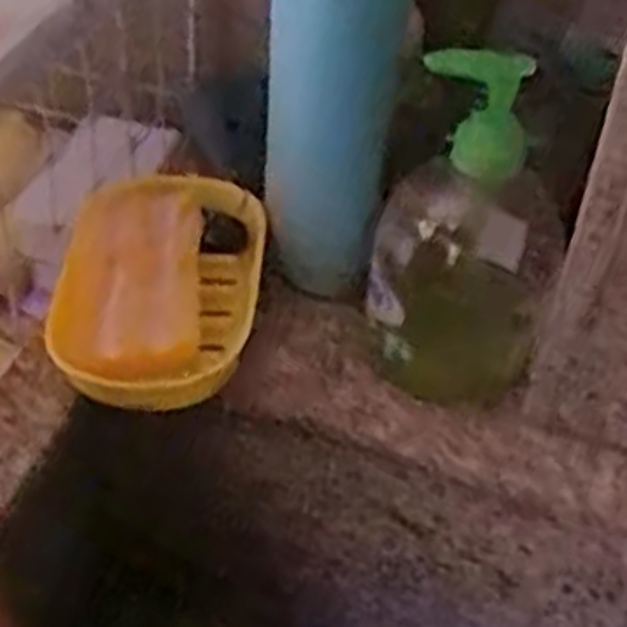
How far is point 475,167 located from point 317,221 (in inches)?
4.21

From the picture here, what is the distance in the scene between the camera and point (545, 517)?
1.809 ft

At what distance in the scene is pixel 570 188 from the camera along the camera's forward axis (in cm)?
50.4

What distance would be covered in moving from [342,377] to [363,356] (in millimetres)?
14

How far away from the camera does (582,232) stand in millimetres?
511

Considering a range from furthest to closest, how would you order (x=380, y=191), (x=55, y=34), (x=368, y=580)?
1. (x=55, y=34)
2. (x=368, y=580)
3. (x=380, y=191)

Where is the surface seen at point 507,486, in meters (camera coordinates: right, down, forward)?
(0.090, 0.080, 0.541)

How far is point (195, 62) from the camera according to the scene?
2.283 feet

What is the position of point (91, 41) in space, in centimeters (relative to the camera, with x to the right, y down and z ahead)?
(-13.8, -17.0, 71.9)

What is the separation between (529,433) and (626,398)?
1.82 inches

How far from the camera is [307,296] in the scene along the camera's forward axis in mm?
588

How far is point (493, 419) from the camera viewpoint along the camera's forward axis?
1.808ft

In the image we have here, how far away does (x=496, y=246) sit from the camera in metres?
0.548

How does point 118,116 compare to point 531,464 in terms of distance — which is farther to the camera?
point 118,116

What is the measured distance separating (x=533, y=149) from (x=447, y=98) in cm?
4.3

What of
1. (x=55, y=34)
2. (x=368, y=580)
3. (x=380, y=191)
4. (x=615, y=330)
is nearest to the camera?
(x=615, y=330)

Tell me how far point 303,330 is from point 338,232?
59 mm

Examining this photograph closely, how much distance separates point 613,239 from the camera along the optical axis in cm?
50.2

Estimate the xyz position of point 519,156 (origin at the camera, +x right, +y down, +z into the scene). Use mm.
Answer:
(89, -68, 506)

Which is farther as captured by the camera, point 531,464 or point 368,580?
point 368,580

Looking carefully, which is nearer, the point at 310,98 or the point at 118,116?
the point at 310,98

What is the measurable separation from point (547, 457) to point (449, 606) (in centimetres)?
13.6

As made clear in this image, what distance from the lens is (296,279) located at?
2.001ft
